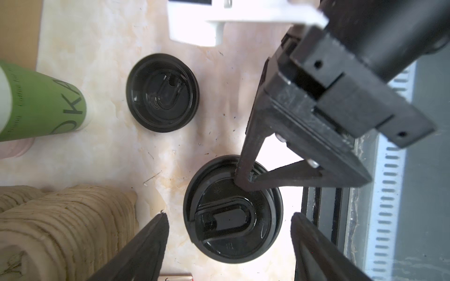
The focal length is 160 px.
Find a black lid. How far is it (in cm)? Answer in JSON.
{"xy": [161, 83], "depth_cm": 21.3}
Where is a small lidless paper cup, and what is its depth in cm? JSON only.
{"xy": [44, 106], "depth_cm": 17.1}
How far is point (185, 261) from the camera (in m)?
0.243
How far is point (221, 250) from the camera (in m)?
0.129
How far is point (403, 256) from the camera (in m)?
0.228
